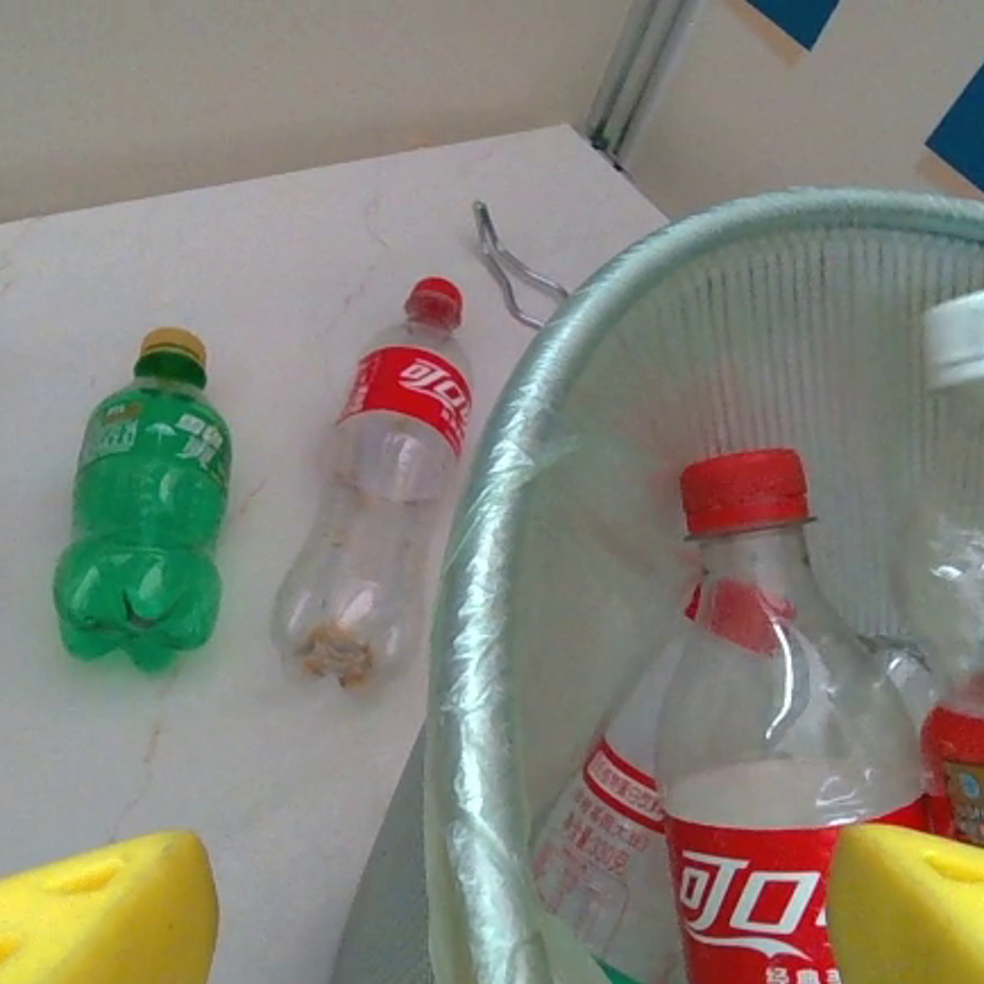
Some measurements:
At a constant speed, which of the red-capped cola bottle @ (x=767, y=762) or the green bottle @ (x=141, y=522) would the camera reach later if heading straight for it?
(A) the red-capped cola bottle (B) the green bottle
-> B
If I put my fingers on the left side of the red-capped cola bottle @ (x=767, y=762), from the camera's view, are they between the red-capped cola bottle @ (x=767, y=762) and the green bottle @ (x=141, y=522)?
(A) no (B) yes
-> B
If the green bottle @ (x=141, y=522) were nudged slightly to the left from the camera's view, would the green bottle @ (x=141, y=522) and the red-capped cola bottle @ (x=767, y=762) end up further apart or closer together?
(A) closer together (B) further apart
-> B
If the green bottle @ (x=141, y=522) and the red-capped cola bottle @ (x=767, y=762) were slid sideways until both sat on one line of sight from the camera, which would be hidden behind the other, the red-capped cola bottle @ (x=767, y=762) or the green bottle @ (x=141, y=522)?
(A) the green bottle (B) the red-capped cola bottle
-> A
